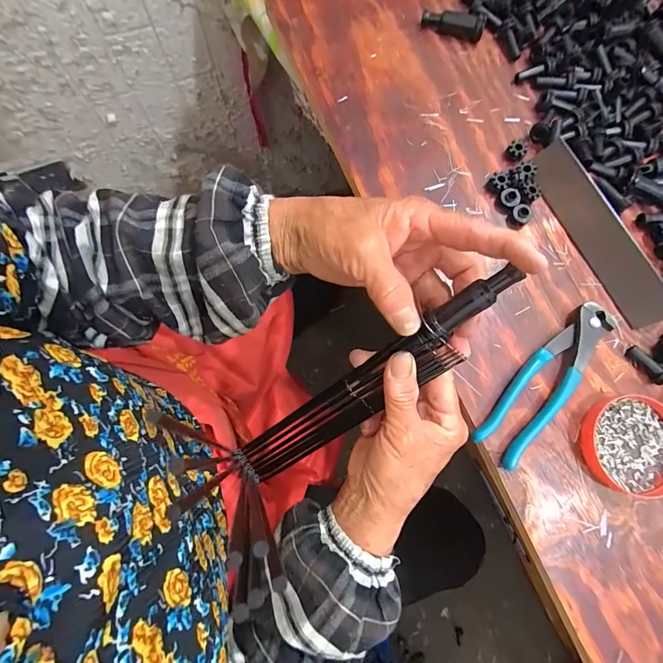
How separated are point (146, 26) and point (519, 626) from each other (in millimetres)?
1482

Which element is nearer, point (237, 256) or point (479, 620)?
point (237, 256)

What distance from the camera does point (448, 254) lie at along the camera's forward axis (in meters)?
0.248

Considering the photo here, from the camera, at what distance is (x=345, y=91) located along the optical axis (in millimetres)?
396

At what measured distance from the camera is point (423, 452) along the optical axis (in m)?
0.246

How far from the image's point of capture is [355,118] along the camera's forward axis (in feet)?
1.261

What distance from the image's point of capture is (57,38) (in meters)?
0.589

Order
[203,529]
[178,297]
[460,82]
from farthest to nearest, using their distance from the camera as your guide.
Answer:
[460,82]
[178,297]
[203,529]

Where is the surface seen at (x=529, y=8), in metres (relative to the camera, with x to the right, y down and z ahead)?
(0.218, -0.354, 0.415)

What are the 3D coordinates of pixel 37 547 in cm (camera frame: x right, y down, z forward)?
(-12.0, 8.9, 15.5)

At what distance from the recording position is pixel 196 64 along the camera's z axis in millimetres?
716

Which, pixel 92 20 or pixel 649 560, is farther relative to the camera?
pixel 92 20

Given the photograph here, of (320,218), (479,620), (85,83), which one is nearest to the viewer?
(320,218)

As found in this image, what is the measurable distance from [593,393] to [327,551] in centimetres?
26.0

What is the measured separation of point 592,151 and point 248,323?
1.215 feet

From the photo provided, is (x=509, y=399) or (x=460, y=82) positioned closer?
(x=509, y=399)

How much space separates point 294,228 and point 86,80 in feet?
2.182

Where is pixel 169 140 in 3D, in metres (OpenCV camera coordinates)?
(-0.348, -0.409, 0.833)

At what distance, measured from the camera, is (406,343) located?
253 millimetres

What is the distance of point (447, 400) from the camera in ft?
0.864

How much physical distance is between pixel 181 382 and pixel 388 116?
1.233ft

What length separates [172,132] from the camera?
0.822 metres

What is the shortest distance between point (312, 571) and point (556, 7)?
60.4 centimetres
